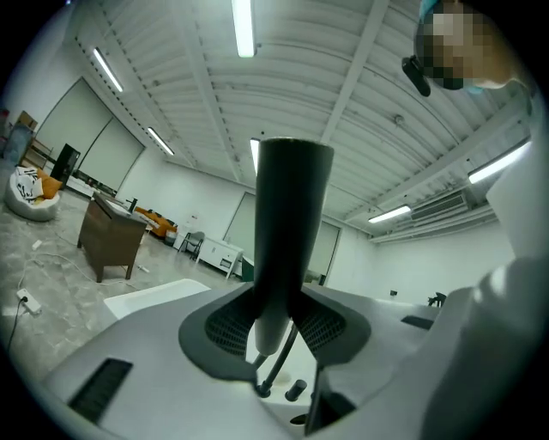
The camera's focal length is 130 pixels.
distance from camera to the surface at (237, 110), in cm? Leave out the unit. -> 175.9
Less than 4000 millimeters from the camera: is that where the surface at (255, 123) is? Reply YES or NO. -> YES
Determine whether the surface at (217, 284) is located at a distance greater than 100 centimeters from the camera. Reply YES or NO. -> YES
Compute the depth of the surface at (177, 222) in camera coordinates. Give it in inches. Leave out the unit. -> 148.7
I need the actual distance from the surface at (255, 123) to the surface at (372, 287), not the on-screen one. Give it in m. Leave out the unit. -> 5.443
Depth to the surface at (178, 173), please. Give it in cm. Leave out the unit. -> 412.2
